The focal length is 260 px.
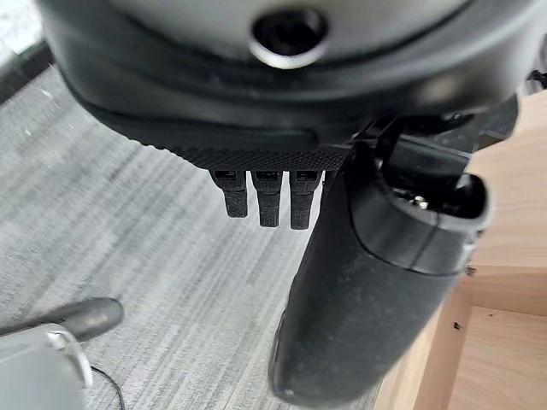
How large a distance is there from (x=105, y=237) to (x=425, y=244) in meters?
0.574

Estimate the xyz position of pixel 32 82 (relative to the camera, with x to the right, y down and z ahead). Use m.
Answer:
(-0.441, -0.232, 0.448)

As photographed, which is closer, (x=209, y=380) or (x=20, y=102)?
(x=20, y=102)

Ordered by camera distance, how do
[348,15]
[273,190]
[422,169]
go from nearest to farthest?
[348,15], [422,169], [273,190]

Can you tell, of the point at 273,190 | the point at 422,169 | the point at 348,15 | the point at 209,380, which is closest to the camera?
the point at 348,15

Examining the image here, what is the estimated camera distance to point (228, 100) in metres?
0.049

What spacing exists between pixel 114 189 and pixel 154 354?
13.30 inches

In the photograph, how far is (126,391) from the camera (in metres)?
0.494

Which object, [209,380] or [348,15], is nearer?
[348,15]

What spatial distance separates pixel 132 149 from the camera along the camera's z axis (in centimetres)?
52.2

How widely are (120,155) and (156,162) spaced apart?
64mm

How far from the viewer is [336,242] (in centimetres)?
6.3

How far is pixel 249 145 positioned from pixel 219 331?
61.2 cm

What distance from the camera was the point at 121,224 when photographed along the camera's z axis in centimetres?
50.7

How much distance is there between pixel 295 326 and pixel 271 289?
600mm

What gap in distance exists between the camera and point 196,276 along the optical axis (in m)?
0.569

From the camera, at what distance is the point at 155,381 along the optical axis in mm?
520

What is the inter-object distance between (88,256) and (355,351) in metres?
0.558

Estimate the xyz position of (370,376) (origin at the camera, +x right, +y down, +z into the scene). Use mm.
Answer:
(26, 49, 78)

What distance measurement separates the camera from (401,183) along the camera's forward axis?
0.065 m

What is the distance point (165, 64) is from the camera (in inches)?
1.79

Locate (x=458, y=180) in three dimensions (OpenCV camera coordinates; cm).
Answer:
(4.1, -0.8, 6.2)

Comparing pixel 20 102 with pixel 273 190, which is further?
pixel 20 102
